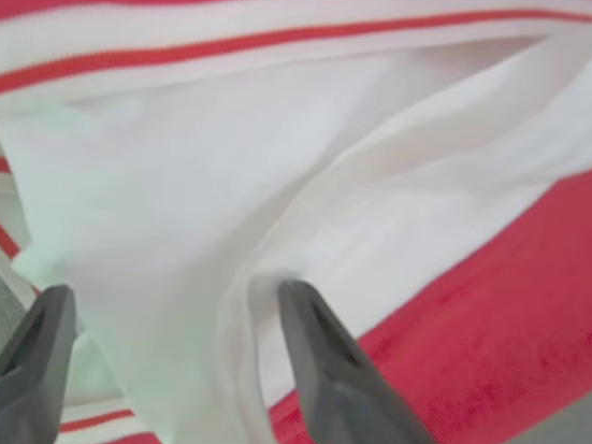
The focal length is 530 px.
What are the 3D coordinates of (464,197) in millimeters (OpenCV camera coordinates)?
(43, -6, 151)

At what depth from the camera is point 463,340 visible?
177 mm

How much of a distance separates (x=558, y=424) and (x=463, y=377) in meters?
0.057

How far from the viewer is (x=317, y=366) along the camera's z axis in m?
0.084

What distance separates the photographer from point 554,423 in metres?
0.213

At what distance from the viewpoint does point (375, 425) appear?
0.075 m

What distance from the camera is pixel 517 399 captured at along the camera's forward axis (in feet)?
0.625

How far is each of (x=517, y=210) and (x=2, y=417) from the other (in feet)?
0.468

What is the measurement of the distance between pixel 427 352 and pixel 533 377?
0.042 metres

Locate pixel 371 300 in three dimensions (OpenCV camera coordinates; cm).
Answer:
(2.0, 2.1, 15.2)

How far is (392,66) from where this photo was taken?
0.129 metres

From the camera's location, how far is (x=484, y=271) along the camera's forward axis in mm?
170

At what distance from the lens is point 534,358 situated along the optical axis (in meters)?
0.189

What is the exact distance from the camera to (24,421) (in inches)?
2.72

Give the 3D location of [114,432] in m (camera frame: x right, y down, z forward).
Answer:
(-0.049, 0.058, 0.139)
